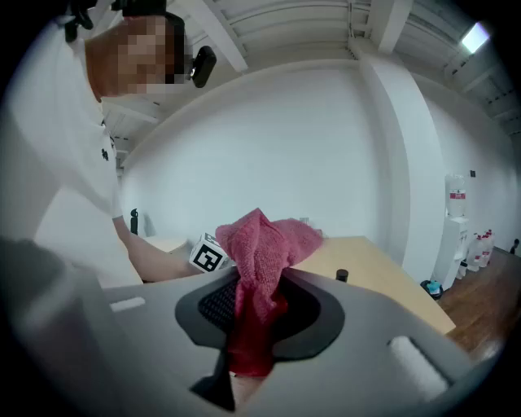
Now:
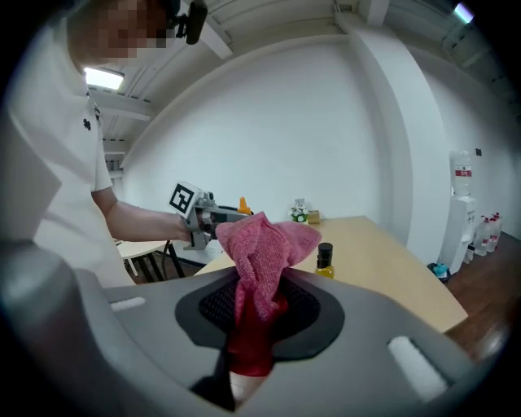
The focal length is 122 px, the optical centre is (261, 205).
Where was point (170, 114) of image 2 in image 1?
[179, 119]
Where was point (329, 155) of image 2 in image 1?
[334, 177]
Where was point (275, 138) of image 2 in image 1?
[284, 156]
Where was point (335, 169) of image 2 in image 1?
[339, 191]
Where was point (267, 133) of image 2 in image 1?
[276, 151]
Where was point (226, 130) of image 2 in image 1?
[236, 143]
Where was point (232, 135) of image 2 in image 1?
[241, 149]
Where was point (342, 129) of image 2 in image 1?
[347, 153]
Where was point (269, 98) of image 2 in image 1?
[280, 117]
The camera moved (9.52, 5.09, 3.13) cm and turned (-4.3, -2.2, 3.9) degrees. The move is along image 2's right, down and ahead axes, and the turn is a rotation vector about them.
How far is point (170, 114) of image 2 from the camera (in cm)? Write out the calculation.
Same point in image 1: (179, 119)
Lens distortion: too large to triangulate
Depth ≈ 140.3 cm
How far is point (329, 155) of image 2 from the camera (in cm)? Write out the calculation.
Same point in image 1: (334, 177)
Lens distortion: too large to triangulate
Depth ≈ 90.3 cm
